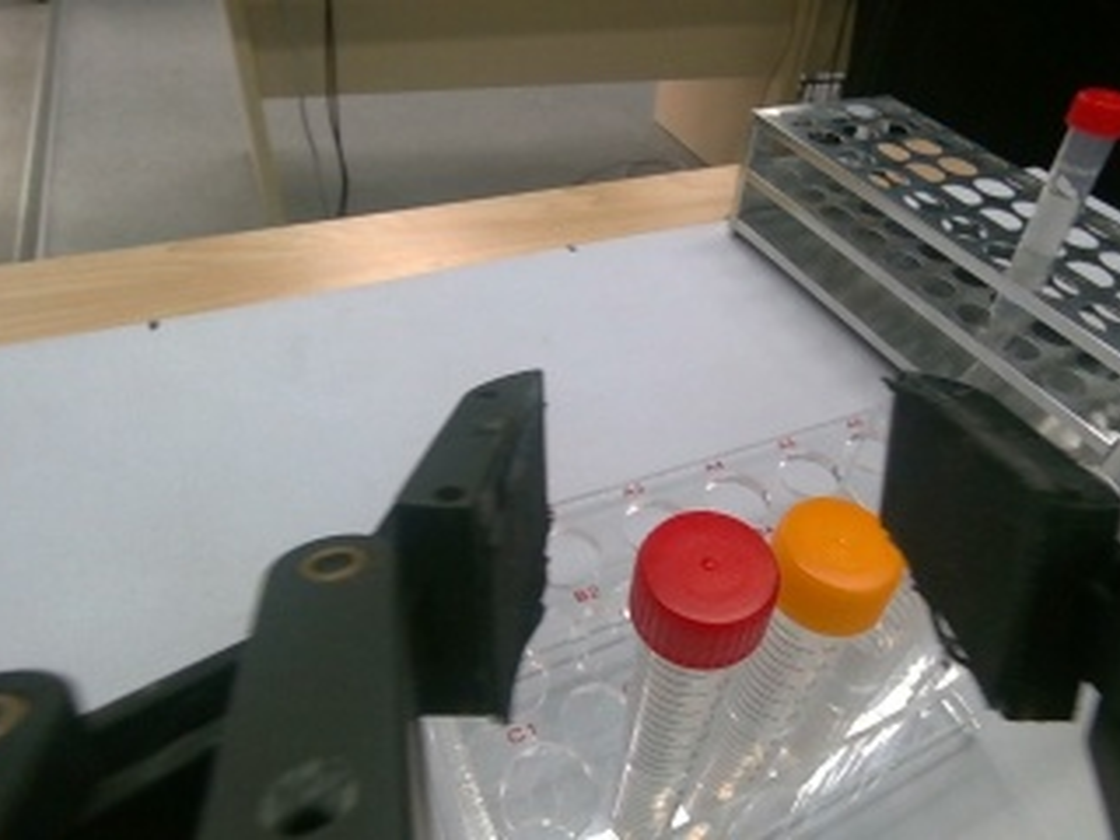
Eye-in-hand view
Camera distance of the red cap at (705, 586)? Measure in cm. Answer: 10.3
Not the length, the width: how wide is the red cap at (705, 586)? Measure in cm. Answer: 1.9
